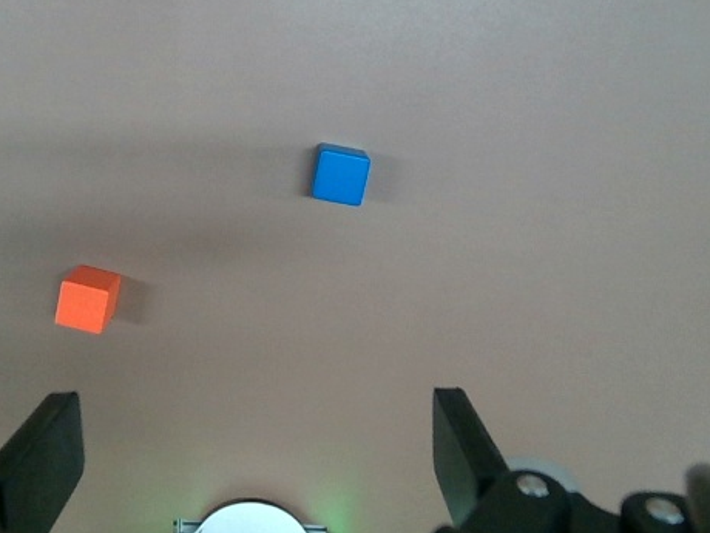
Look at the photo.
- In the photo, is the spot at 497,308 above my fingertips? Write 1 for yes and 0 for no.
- 1.
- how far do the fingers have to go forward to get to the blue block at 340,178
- Around 0.430 metres to go.
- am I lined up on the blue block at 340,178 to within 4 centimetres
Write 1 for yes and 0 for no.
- 0
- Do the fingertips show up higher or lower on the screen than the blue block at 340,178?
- The fingertips are lower in the picture.
